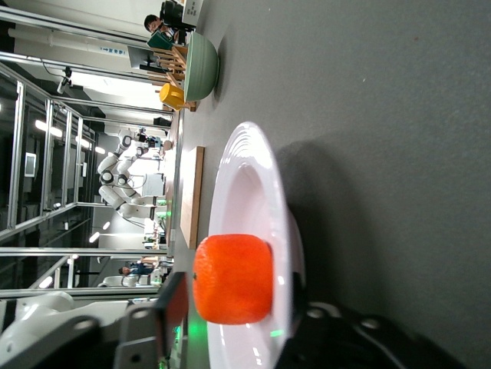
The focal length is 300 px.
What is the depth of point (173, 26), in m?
1.246
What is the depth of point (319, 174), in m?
0.179
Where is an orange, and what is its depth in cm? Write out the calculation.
Position in the image: (234, 278)
Endpoints: (233, 234), (233, 324)
Apparent size = 324 - 234 = 90 px
Real size ≈ 5.9 cm
Distance = focal length · real size / apparent size = 300 · 5.9 / 90 = 19.7 cm
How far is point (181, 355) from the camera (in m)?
0.700
